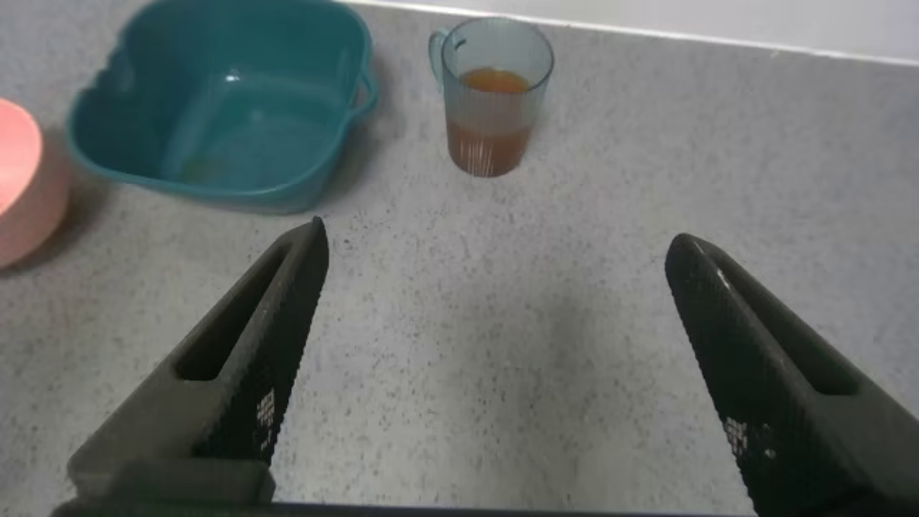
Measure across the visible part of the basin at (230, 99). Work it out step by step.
Physical size ≈ 22.4 cm
Edge pixels: (72, 106), (374, 106)
Size in the image = 374 - 72 = 302 px
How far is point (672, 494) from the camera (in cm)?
31.4
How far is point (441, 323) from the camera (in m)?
0.364
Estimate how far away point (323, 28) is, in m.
0.419
